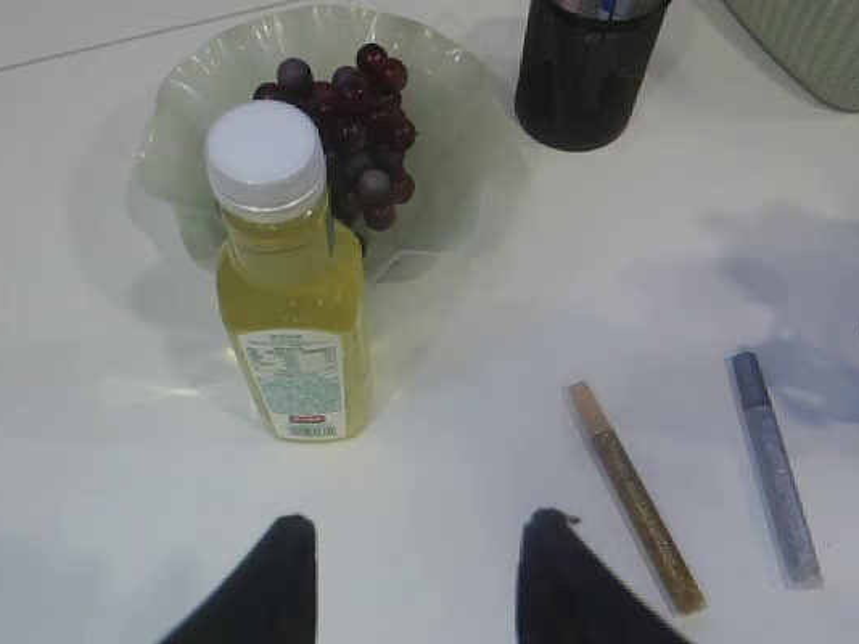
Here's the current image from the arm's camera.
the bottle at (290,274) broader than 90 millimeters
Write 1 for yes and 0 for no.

0

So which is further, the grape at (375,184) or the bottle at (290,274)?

grape

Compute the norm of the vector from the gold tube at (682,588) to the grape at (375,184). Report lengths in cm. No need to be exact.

26

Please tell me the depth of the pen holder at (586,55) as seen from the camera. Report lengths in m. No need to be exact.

0.47

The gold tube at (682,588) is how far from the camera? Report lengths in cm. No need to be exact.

39

